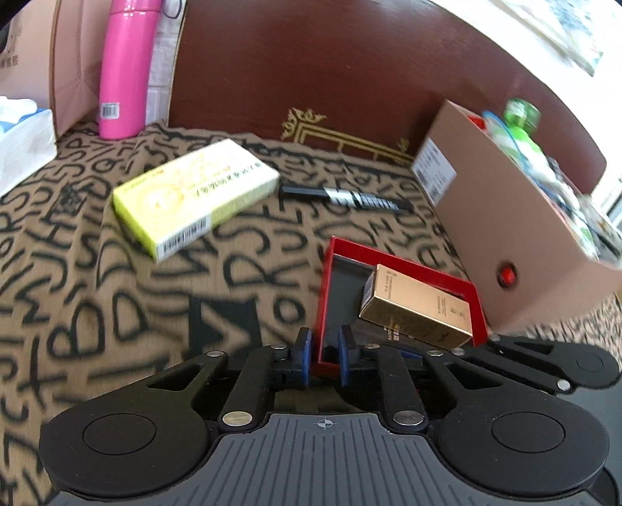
(1) Which one is closer to the lens, the pink flask at (126, 66) or pixel (170, 343), in this image?
Solution: pixel (170, 343)
(2) Camera distance of the gold box at (416, 308)? (in cm) Just the number.
Solution: 16.8
(3) Where along the depth axis is the yellow-green box at (194, 195), counting from the camera? (in cm) Just the number.
Solution: 18.9
